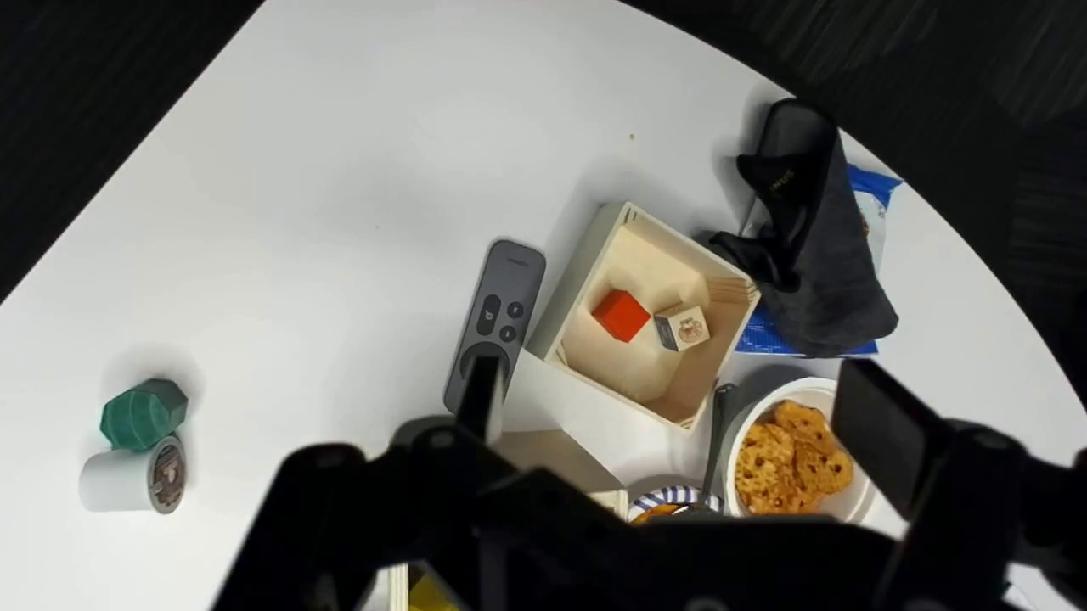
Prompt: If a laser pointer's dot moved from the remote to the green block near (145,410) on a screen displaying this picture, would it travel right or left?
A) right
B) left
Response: B

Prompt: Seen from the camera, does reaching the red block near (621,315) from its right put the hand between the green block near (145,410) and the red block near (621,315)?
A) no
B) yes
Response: A

